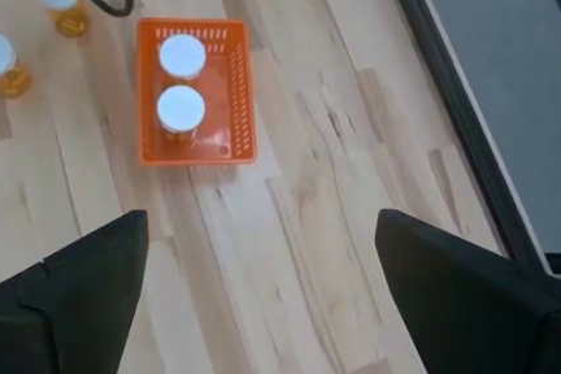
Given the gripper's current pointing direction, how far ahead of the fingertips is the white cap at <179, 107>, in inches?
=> The white cap at <179, 107> is 11.4 in ahead.
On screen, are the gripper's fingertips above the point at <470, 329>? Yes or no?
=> Yes.
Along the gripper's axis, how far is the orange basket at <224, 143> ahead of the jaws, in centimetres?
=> 34.1 cm or so.
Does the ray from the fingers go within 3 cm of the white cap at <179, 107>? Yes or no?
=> no
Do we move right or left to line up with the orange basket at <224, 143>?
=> Going by the photo, left.
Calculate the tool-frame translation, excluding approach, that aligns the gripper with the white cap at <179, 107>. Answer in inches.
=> The gripper should go 2.1 in left and 1.7 in down.
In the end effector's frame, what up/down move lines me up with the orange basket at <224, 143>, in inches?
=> Move the gripper 3.8 in down.
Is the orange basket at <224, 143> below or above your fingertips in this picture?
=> In the picture, the orange basket at <224, 143> is above the fingertips.
